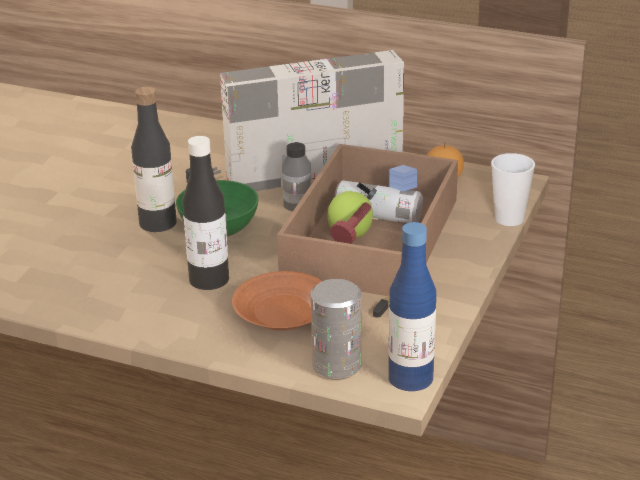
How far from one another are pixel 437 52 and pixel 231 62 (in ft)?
1.382

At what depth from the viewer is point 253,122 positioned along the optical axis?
6.850 feet

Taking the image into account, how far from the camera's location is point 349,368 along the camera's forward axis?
5.609 ft

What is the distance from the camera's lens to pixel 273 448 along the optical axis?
275.5cm

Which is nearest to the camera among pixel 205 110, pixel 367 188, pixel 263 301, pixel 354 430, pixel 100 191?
pixel 263 301

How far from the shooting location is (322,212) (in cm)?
207.4

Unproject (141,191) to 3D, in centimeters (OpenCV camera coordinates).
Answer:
(-27.8, -7.5, 201.5)

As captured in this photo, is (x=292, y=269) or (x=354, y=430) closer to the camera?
(x=292, y=269)

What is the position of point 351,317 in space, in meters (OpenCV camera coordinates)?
(0.041, 0.100, 1.669)

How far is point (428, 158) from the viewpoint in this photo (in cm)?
208.5

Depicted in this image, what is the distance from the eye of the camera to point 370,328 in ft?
5.959

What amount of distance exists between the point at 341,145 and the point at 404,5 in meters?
2.877

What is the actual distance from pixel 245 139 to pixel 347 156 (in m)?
0.171

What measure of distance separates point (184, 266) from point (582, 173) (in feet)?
6.735

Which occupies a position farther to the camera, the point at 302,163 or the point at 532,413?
the point at 532,413

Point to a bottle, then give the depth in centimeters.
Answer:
(204, 221), 184.4 centimeters

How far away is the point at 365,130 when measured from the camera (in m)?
2.154

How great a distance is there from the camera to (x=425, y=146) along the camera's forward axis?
95.65 inches
